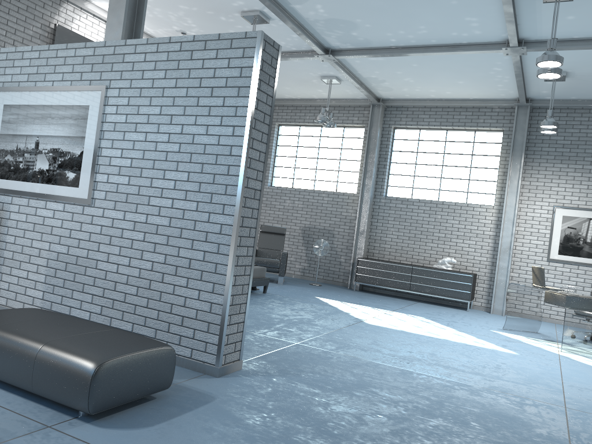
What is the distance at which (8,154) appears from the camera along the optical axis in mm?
4809

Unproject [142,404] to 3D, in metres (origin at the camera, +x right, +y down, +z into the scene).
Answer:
(-0.89, 1.06, 2.97)

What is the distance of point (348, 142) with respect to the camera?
37.3 ft

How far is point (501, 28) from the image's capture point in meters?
6.60

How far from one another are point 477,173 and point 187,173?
7.67m

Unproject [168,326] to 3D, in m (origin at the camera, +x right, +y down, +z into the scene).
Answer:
(-0.96, 0.79, 3.87)

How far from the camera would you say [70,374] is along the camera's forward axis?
103 inches

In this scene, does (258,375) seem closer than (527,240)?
Yes

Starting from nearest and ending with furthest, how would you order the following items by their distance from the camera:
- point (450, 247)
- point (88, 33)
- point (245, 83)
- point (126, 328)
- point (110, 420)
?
1. point (110, 420)
2. point (245, 83)
3. point (126, 328)
4. point (88, 33)
5. point (450, 247)

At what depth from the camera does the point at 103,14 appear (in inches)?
302

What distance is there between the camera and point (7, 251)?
15.6ft

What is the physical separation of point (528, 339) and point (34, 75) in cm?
676

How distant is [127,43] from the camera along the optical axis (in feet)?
13.9

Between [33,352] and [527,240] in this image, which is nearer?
[33,352]

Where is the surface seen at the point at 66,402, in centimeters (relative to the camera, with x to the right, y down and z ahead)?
(-118, 93, 264)

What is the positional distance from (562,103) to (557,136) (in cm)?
59

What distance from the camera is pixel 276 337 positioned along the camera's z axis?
5195 millimetres

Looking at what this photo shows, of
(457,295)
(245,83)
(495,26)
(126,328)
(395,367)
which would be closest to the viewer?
(245,83)

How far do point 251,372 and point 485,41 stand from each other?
5.67 m

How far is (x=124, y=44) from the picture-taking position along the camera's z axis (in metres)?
4.27

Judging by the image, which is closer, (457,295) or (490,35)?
(490,35)

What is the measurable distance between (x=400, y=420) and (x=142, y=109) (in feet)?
9.87

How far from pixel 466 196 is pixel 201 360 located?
307 inches
